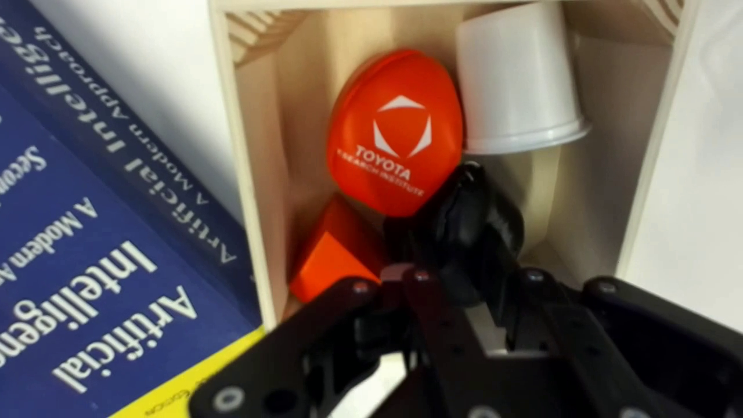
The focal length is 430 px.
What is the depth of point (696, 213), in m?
0.21
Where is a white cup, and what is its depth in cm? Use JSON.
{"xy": [516, 76], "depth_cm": 14.8}
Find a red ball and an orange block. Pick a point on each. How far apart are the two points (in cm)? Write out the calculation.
Red ball: at (397, 133), depth ≈ 15.6 cm
Orange block: at (336, 262), depth ≈ 16.3 cm
Offset across the image ≈ 5.3 cm
Depth offset = 16.3 - 15.6 = 0.7 cm
Straight-line distance = √(offset across the image² + depth offset²) = √(5.3² + 0.7²) = 5.3 cm
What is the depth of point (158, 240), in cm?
16.2
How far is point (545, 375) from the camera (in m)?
0.09
